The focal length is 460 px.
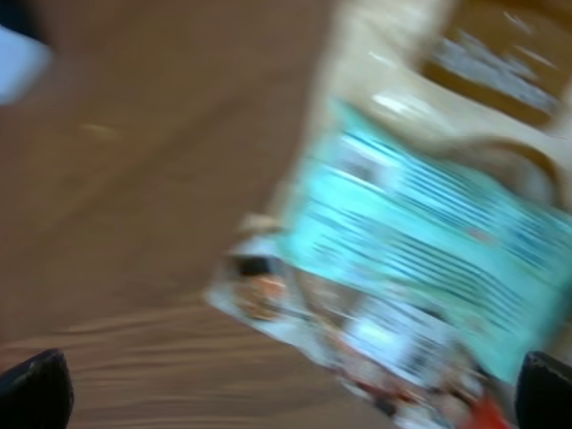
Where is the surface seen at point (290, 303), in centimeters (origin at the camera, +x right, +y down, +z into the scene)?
(0.3, 5.2, 27.1)

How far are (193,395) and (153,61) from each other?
233 millimetres

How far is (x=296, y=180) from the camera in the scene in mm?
268

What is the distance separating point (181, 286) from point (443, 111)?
0.678 ft

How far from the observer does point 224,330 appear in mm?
307

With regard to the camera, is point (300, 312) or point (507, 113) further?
point (300, 312)

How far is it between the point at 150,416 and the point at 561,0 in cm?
36.6

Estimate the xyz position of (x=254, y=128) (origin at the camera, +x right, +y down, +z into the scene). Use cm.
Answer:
(-1.9, -5.2, 27.8)

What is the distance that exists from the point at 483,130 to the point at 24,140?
1.151 ft

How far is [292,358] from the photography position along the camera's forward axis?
0.285 m

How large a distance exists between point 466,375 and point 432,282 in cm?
5.6

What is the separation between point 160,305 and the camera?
13.01 inches

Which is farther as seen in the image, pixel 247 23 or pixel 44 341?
pixel 44 341

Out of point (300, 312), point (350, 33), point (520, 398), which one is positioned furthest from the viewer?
point (300, 312)

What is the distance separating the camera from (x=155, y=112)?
12.29 inches

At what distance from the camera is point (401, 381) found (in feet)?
0.815

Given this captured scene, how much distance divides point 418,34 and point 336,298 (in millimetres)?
138

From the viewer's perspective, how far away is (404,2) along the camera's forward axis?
0.213m

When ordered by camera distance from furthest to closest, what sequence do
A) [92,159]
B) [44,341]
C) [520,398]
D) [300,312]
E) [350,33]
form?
[44,341], [92,159], [300,312], [350,33], [520,398]

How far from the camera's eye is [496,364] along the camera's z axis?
0.224 meters

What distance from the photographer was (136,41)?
0.312 metres

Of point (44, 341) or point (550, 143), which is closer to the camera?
point (550, 143)

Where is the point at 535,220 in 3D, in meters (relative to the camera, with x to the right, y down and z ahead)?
(0.114, 0.003, 0.207)
